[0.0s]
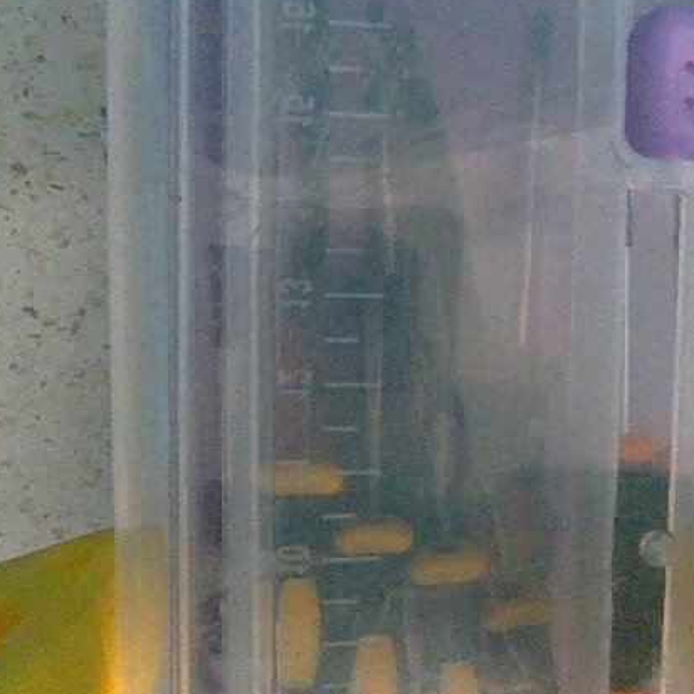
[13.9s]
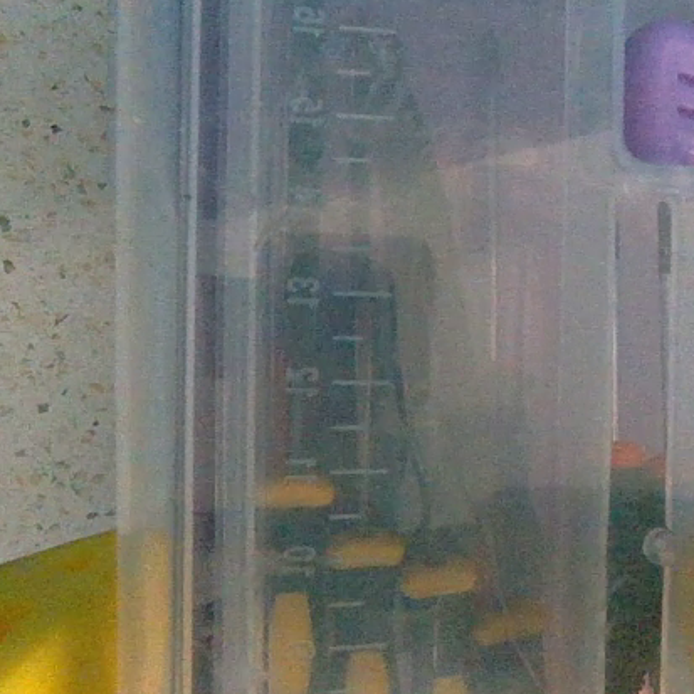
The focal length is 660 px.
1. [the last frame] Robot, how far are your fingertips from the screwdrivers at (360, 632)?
About 1.5 cm from the screwdrivers at (360, 632).
